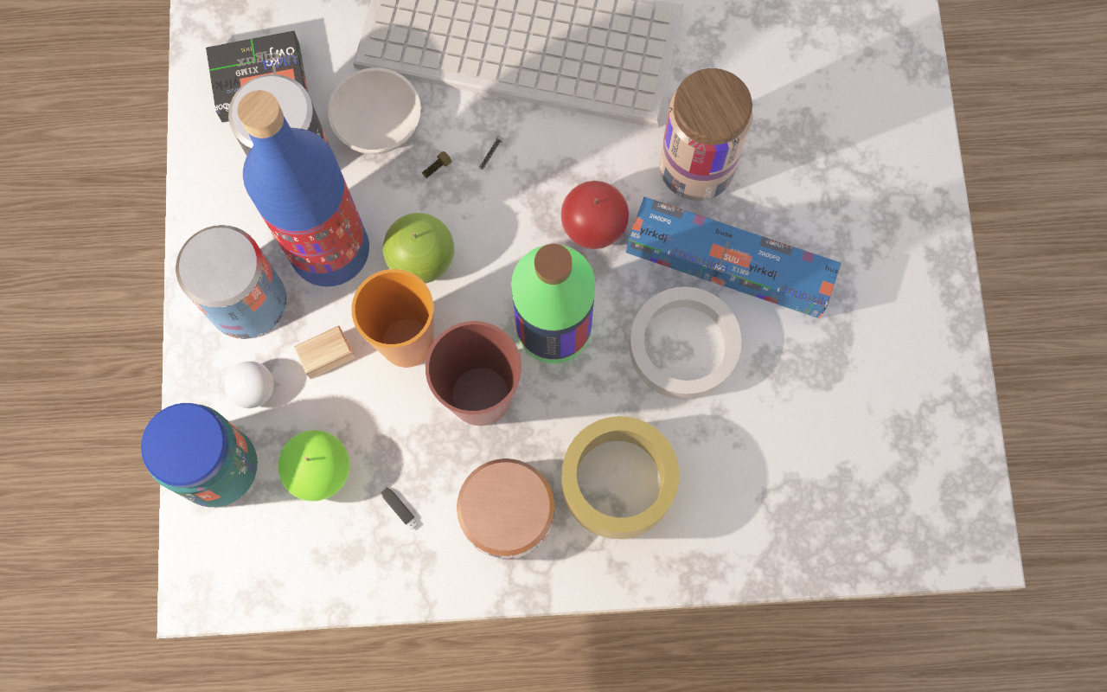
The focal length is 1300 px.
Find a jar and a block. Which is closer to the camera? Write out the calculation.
Jar: pixel (199, 455), depth ≈ 106.3 cm
Block: pixel (324, 352), depth ≈ 117.7 cm
Compare the depths: 106.3 < 117.7
Closer: jar
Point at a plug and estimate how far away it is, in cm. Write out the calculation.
Location: (399, 508)
Opposite edges: (384, 490), (414, 526)
Span in the image = √((414 - 384)² + (526 - 490)²) = 47 px
Real span ≈ 4.2 cm
Depth = focal length × real span / span in the image = 1300 × 4.2 / 47 = 116.2 cm
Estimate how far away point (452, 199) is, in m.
1.240
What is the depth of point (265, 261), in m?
1.126
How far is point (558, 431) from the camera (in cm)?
118.2
